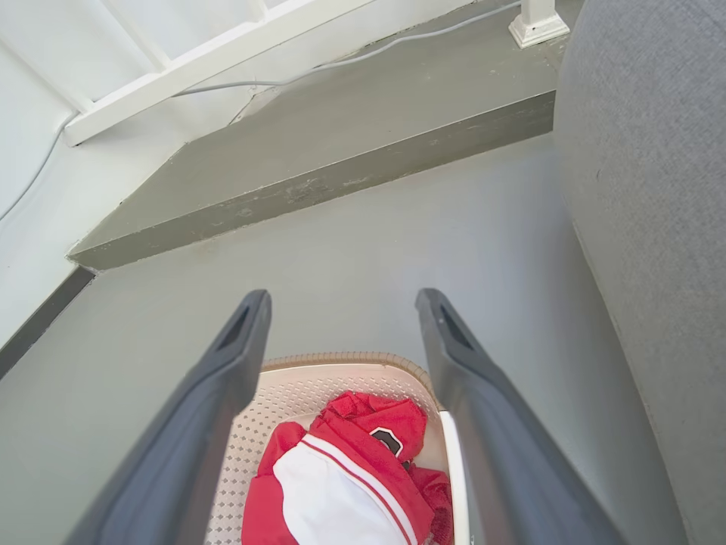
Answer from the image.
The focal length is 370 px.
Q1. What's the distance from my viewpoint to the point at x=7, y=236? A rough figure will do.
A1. ~64 cm

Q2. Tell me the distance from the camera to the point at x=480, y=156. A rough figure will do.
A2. ~58 cm

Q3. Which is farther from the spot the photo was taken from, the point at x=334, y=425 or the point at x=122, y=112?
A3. the point at x=122, y=112

